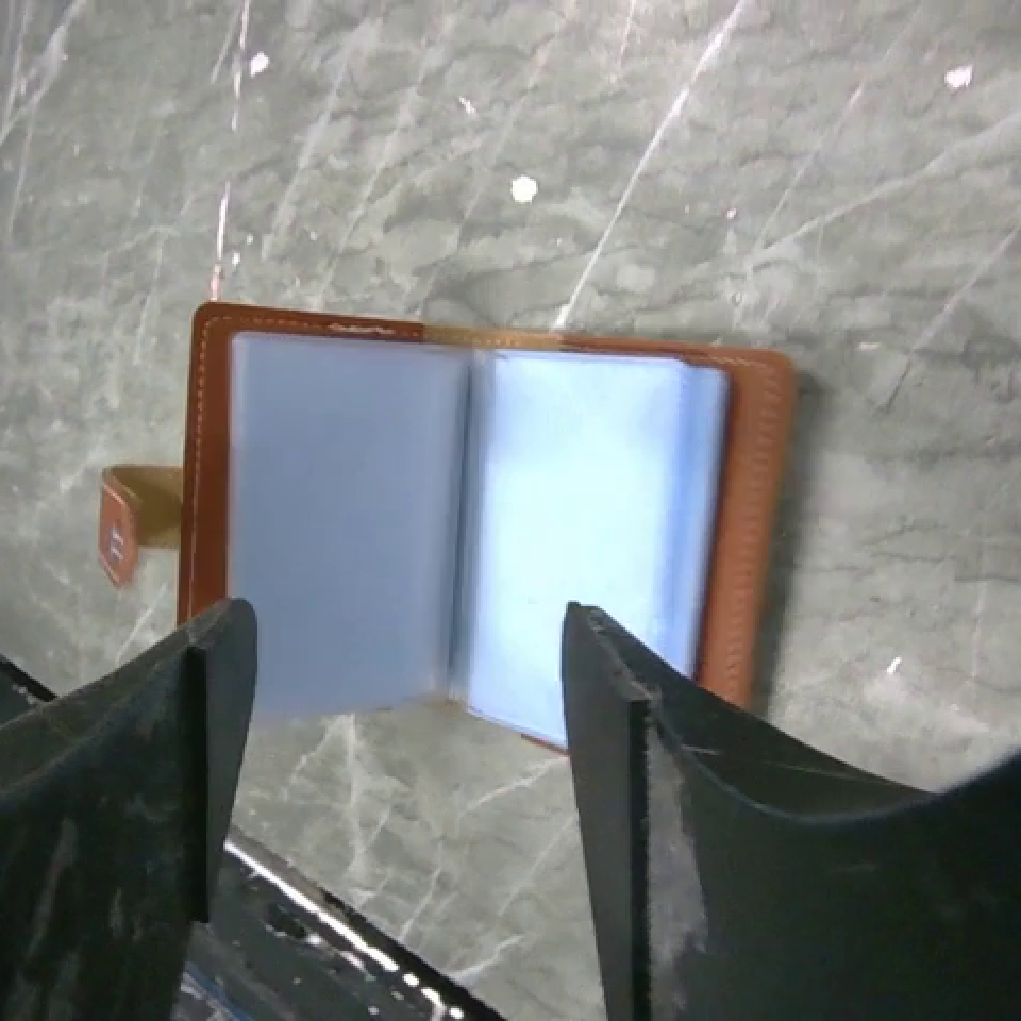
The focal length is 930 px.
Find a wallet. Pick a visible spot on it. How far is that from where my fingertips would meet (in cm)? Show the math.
Where the fingertips would meet: at (408, 622), depth ≈ 14.9 cm
Wallet: at (449, 473), depth ≈ 23.6 cm
Forward = object depth - fingertip depth = 23.6 - 14.9 = 8.7 cm
Right of the fingertips ≈ 0.7 cm
Down from the fingertips ≈ -2.7 cm
Total distance = √(forward² + right² + down²) = √(8.7² + 0.7² + (-2.7)²) = 9.1 cm
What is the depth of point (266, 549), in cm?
21.2
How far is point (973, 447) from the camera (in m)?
0.178
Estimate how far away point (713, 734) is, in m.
0.086
